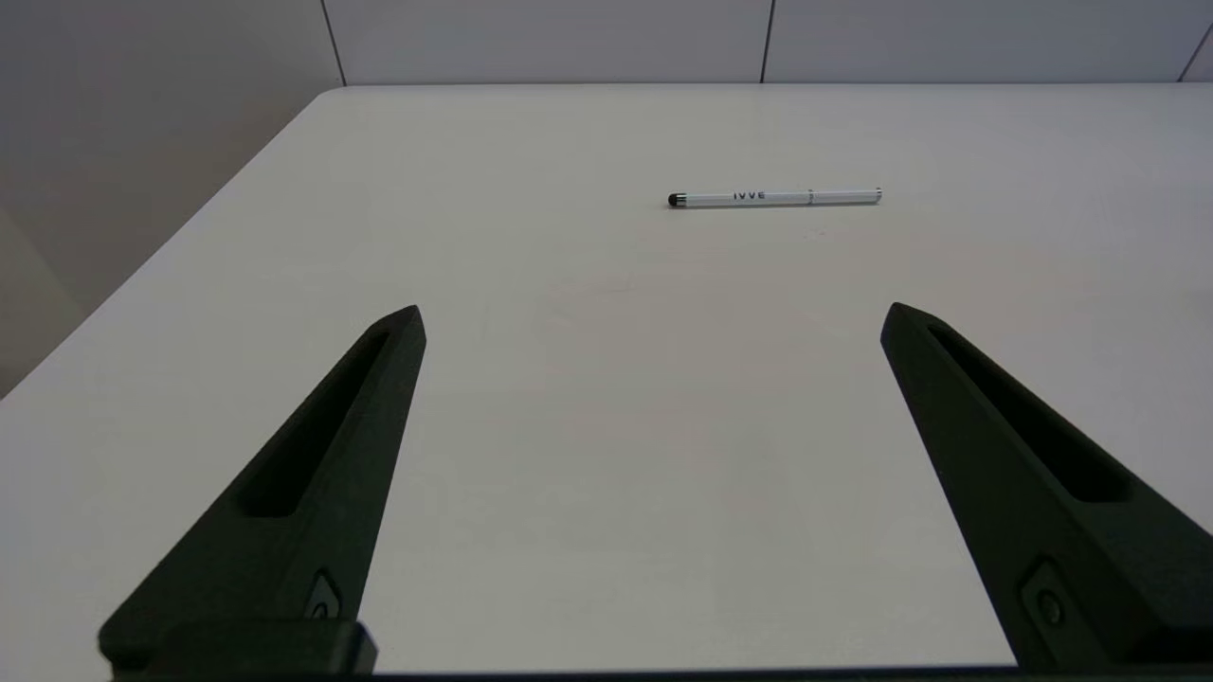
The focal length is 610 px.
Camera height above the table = 19.5 centimeters
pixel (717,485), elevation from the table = 0.0 centimeters
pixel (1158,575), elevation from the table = 13.5 centimeters
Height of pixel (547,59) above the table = 2.5 centimeters
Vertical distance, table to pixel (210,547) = 13.5 centimeters
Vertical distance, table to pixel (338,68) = 2.1 centimeters
